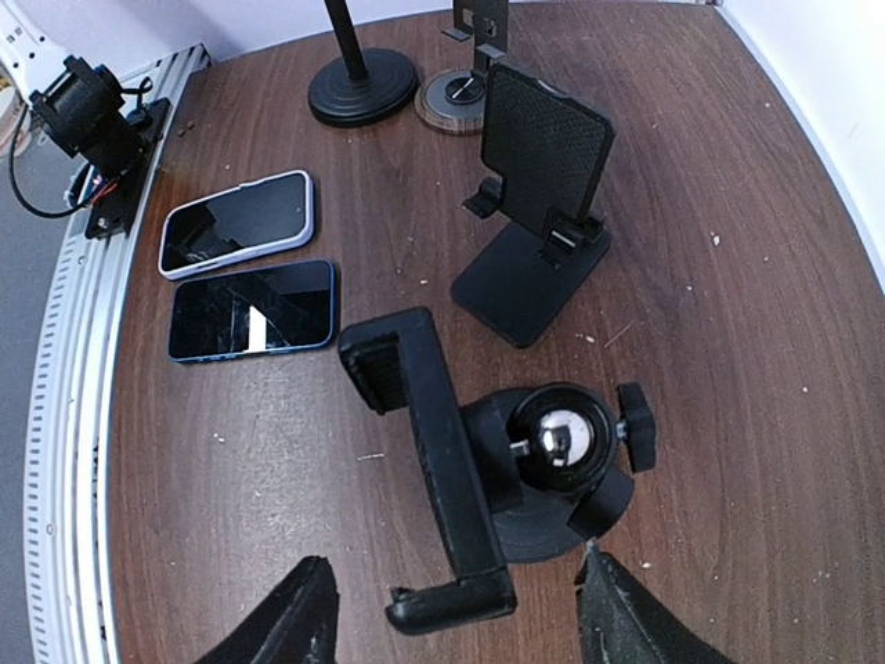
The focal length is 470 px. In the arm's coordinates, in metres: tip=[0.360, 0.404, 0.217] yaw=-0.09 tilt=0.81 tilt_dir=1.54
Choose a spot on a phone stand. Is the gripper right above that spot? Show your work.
Phone stand: at (545, 141)
Where the gripper would land: (457, 580)
Gap right in the picture ≈ 0.040 m
Gap up in the picture ≈ 0.175 m
Picture right, in the arm's axes = (cos(yaw), sin(yaw)) = (cos(-0.09), sin(-0.09)) = (0.996, -0.090)
Picture up, in the arm's axes = (-sin(yaw), cos(yaw)) = (0.090, 0.996)
Move = gap right × picture right + gap up × picture up = 0.040 × (0.996, -0.090) + 0.175 × (0.090, 0.996) = (0.056, 0.171) m
Goal = tip + move = (0.360, 0.404) + (0.056, 0.171) = (0.416, 0.575) m
Distance to move = √(0.056² + 0.171²) = 0.180 m
Lined up (within 0.02 m)? 0.180 ≥ 0.02, so no
